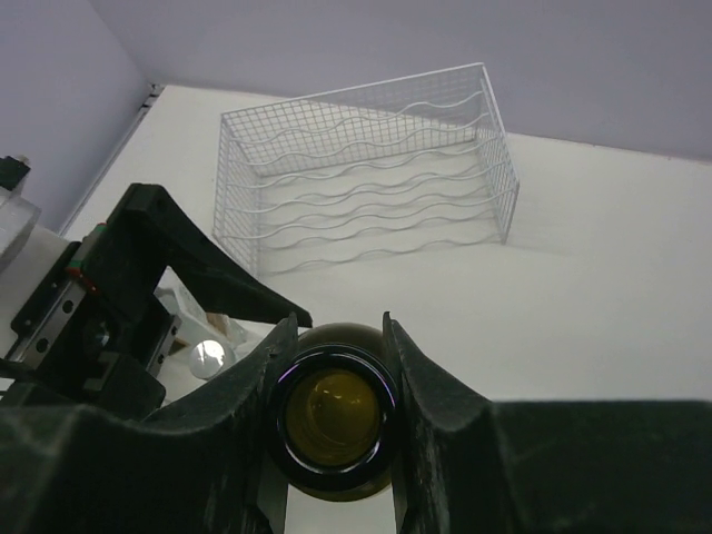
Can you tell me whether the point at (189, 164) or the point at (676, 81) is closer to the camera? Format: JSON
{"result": "point at (676, 81)"}

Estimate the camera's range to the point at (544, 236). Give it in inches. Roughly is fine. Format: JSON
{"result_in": 24}

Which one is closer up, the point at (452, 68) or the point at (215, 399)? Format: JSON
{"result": "point at (215, 399)"}

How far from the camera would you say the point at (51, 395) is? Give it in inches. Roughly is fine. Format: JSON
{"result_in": 7}

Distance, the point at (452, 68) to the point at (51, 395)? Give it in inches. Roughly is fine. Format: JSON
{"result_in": 23}

